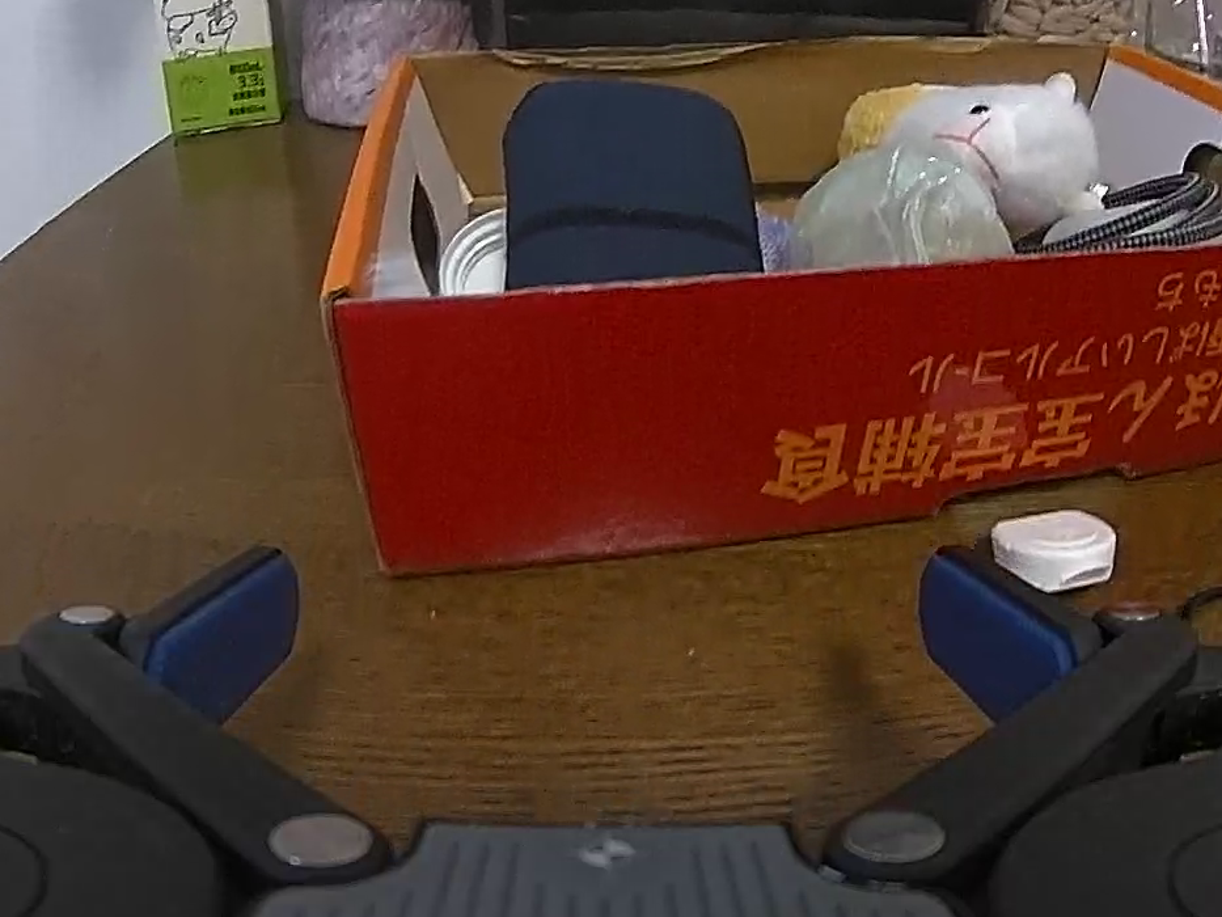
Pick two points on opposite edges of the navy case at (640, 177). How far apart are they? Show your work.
Actual size ≈ 7.1 cm
Edges: (504, 187), (750, 170)
Apparent size = √((750 − 504)² + (187 − 170)²) = 247 px
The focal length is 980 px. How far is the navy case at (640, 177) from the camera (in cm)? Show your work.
Depth = focal length × actual size / apparent size = 980 × 7.1 / 247 = 28.2 cm
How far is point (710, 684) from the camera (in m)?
0.184
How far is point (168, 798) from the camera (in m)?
0.064
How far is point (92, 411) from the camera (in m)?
0.280
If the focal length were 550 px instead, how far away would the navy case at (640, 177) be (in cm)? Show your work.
Depth = focal length × actual size / apparent size = 550 × 7.1 / 247 = 15.8 cm
